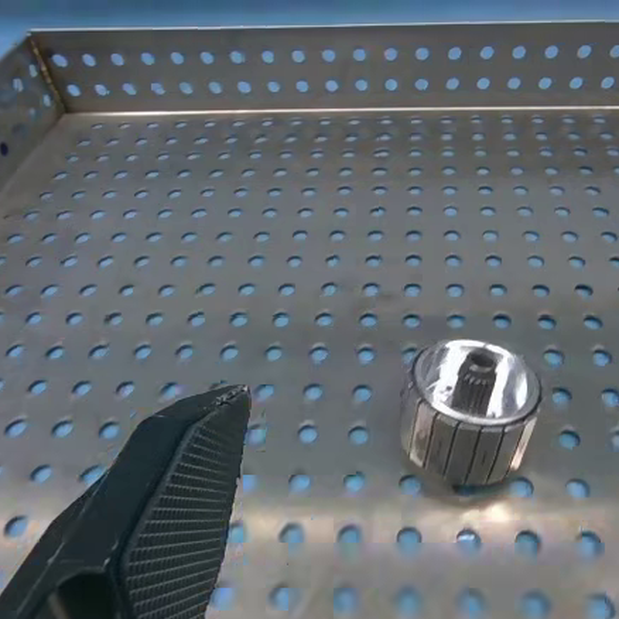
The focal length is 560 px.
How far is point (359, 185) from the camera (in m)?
0.264
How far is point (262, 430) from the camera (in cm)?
18.0
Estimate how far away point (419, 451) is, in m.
0.170
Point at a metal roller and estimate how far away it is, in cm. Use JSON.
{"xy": [471, 392], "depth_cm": 17.7}
